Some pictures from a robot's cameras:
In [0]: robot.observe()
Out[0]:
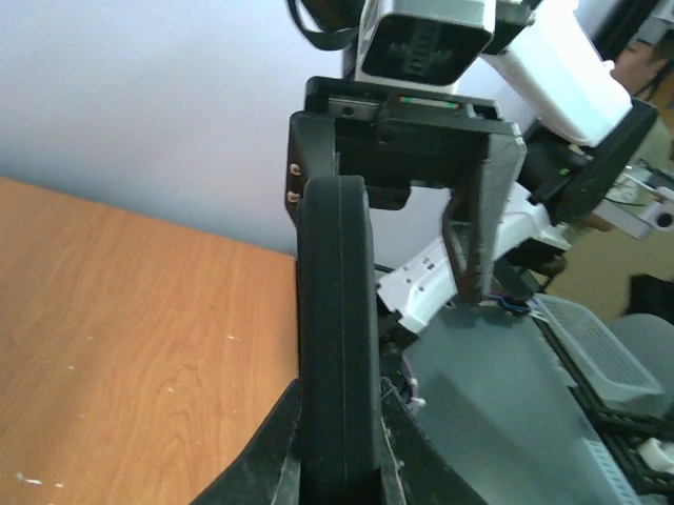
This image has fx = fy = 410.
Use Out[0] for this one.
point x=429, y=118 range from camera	194 mm
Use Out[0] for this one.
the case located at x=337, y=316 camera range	66 mm
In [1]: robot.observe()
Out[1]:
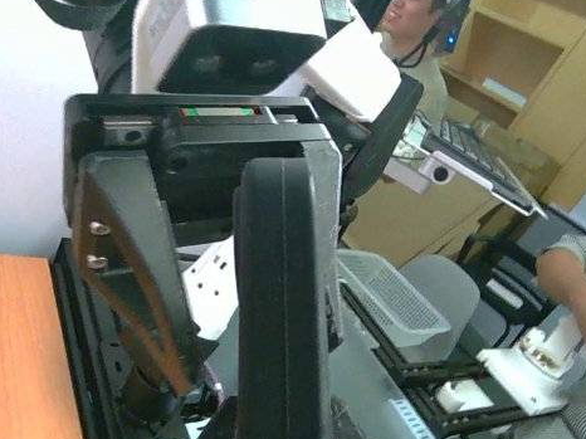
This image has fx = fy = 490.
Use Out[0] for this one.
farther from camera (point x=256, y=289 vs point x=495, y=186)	point x=256, y=289
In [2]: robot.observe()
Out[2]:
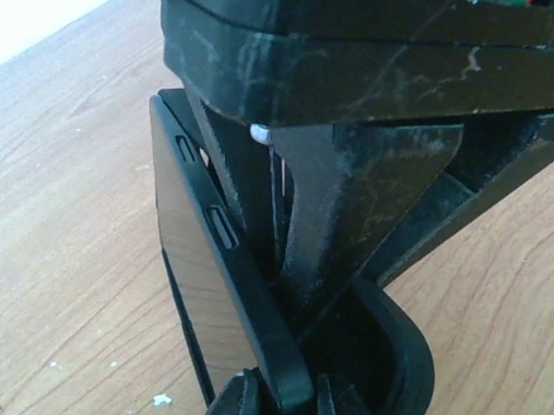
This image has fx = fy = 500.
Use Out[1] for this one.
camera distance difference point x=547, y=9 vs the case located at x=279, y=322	3286 mm
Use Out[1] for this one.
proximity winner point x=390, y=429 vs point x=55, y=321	point x=55, y=321
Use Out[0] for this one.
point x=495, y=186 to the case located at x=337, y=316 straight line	149 mm
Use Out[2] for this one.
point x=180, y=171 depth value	133 mm
